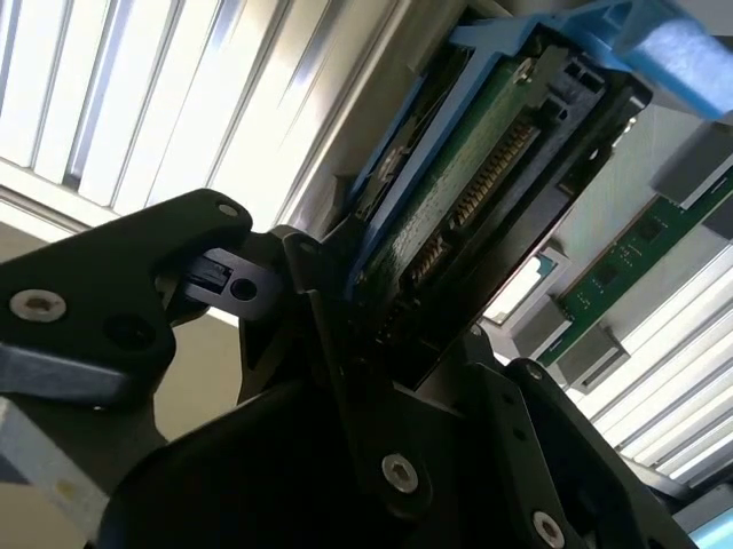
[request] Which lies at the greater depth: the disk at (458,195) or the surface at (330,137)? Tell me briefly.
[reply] The surface at (330,137) is the farther one.
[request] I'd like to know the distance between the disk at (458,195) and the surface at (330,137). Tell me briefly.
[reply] About 139mm.
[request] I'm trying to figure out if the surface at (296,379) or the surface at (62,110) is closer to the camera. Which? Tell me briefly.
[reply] Going with the surface at (296,379).
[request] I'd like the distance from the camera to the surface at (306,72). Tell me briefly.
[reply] Maybe 205mm.
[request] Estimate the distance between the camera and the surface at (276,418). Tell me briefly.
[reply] It's about 70mm away.
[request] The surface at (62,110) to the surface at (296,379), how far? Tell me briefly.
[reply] Somewhere around 210mm.
